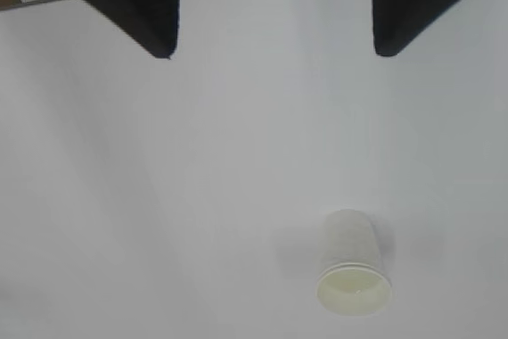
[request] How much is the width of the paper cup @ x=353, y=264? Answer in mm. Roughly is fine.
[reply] 57
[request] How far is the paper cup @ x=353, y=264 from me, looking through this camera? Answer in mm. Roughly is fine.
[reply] 393
